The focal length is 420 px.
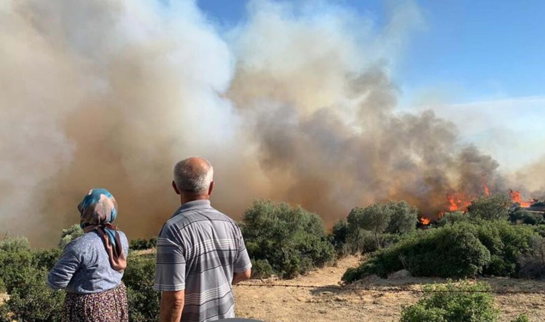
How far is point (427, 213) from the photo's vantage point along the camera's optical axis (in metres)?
28.8

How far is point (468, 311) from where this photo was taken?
19.6 ft

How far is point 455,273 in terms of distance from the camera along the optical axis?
12.0 metres

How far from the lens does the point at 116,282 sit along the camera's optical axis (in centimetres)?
269

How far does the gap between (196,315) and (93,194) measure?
3.28 ft

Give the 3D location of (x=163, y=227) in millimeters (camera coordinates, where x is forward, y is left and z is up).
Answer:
(2078, 535, -324)

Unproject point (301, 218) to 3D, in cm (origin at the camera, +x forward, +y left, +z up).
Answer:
(1814, -126, -245)

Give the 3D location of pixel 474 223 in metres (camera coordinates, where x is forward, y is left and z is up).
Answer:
(15.77, -7.51, -2.31)

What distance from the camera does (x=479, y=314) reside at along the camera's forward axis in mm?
5945

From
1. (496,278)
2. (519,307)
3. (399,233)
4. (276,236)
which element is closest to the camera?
(519,307)

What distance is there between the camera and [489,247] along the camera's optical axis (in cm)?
1280

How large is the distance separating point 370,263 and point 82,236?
12.8 metres

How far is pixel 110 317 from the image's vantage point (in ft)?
8.61

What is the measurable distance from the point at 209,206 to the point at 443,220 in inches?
864

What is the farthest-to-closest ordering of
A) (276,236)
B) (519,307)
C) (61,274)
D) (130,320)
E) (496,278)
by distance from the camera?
(276,236) > (496,278) > (519,307) > (130,320) > (61,274)

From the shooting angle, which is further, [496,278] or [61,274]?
[496,278]

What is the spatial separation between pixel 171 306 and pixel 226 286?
0.36 metres

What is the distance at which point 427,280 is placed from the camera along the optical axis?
12039 mm

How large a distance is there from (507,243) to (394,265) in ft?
11.3

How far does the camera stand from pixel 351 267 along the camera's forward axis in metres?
15.2

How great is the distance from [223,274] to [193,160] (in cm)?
64

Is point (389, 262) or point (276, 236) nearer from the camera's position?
point (389, 262)

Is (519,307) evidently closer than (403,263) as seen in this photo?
Yes
